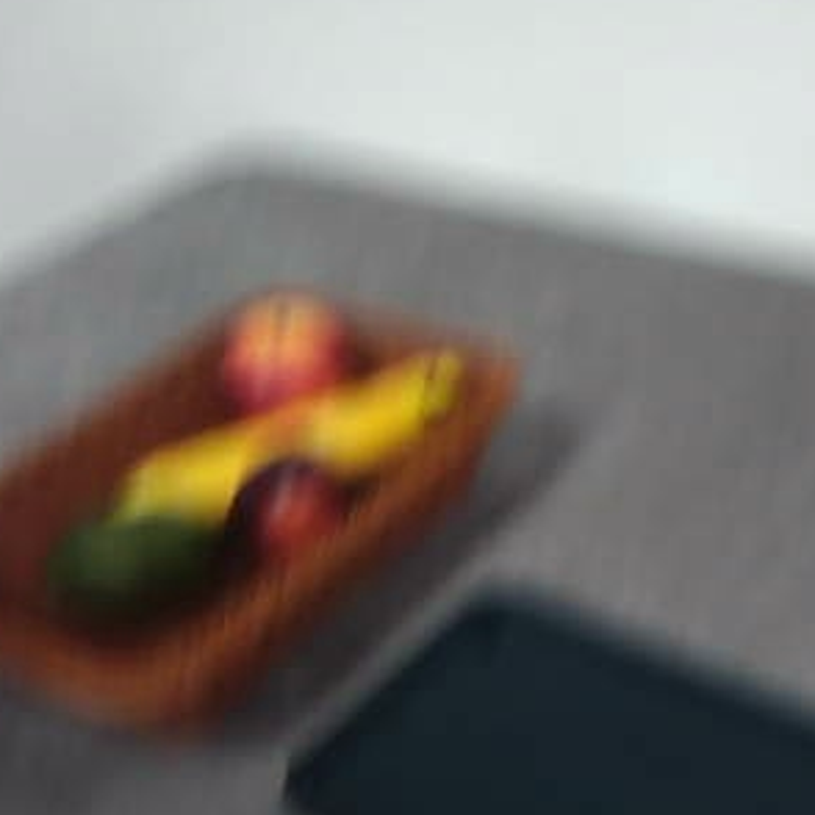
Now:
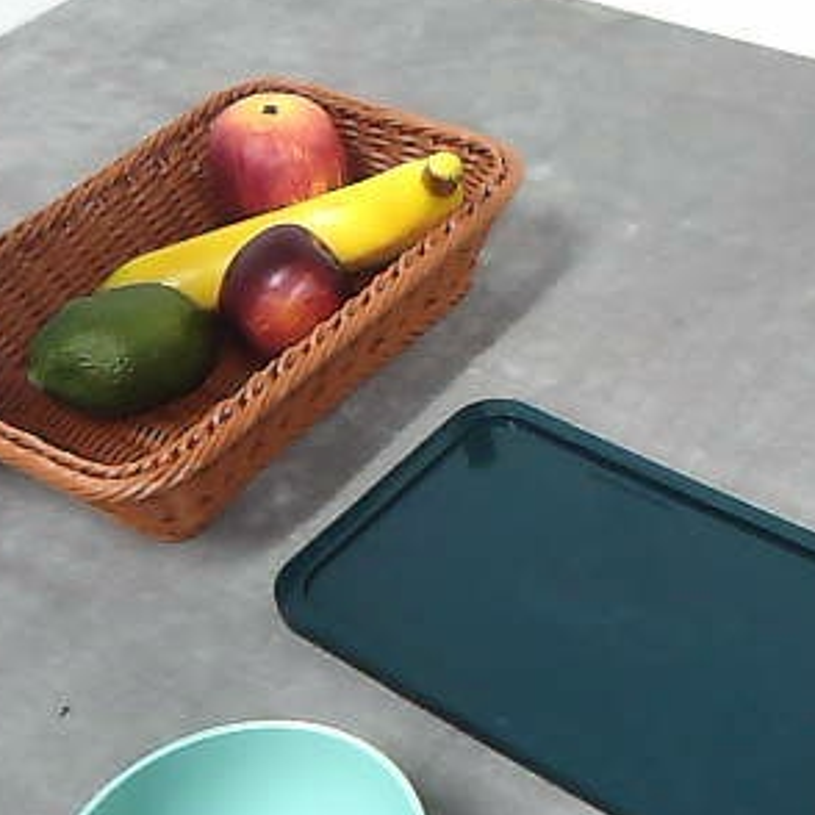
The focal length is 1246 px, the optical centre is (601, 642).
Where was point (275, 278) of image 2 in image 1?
[289, 482]
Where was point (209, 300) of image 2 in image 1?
[221, 506]
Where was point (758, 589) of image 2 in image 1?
[765, 770]
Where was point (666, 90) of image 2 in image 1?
[660, 293]
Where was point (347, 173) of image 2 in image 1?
[354, 383]
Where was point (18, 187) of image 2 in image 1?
[45, 401]
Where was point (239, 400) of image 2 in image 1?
[252, 600]
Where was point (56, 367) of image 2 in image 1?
[76, 572]
